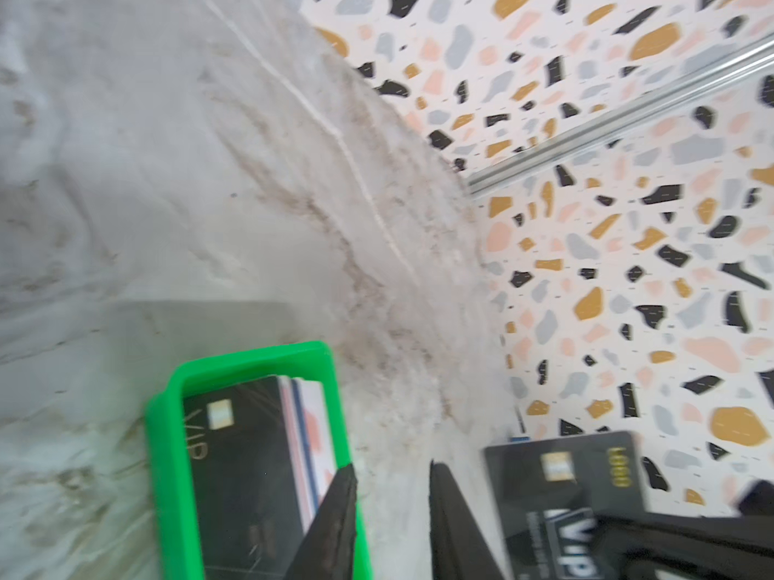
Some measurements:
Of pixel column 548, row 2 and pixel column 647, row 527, pixel column 548, row 2 is higher.
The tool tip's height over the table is 12.9cm.
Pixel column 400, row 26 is 5.9cm above the table.
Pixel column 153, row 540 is 0.0cm above the table.
